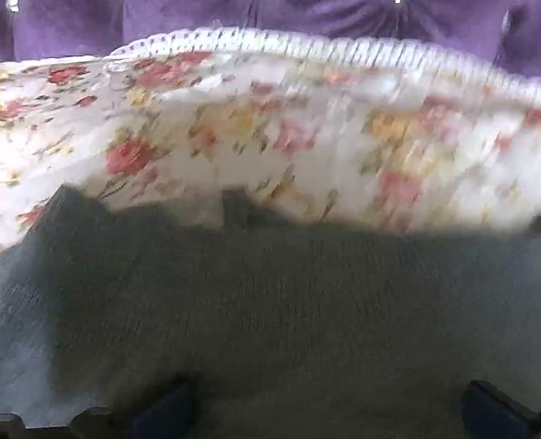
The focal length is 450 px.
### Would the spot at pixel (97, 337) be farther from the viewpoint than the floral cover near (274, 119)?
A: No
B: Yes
A

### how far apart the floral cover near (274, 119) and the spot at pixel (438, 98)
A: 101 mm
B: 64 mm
A

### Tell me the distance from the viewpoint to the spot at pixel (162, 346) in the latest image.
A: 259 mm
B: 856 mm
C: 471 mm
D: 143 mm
D

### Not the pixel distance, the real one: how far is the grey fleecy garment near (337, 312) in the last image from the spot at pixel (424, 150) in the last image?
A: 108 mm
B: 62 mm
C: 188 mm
A

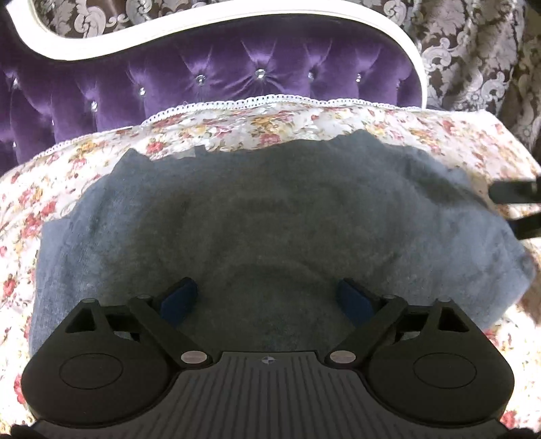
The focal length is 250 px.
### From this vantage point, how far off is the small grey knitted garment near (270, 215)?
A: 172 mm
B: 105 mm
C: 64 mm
A

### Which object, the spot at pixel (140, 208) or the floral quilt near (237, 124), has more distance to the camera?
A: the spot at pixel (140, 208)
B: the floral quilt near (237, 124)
B

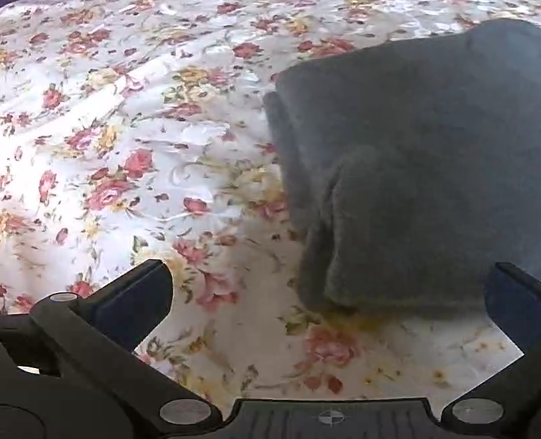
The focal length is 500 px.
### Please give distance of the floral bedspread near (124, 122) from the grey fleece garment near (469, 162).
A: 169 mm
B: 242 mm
B

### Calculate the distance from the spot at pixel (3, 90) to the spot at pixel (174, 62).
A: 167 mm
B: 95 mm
A

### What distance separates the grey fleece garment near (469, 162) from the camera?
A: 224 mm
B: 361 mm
A

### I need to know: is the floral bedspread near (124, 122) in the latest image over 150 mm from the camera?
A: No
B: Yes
B

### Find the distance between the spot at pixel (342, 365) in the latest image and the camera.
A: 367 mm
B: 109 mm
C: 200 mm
C

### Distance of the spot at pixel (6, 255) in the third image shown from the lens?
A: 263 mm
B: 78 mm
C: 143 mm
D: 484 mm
A

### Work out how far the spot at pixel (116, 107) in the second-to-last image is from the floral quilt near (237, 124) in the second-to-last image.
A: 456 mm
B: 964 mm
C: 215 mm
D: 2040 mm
C

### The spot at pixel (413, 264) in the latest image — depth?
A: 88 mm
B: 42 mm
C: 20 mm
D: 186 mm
D

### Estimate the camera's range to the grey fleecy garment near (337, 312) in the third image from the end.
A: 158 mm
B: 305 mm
A

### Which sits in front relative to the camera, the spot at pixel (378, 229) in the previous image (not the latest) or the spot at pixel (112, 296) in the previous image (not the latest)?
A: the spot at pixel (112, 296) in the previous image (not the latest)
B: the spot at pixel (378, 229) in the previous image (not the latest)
A

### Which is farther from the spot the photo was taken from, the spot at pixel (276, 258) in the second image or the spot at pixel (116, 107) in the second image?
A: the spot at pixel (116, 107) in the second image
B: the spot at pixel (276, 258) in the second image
A

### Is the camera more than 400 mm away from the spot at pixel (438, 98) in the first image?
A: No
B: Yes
A

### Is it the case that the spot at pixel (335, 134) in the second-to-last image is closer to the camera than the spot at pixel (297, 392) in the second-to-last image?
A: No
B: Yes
A

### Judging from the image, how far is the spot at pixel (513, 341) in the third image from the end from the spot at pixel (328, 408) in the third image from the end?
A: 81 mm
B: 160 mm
A

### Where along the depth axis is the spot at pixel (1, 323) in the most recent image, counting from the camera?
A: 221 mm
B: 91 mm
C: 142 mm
B

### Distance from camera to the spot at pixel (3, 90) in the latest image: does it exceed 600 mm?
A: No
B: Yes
A

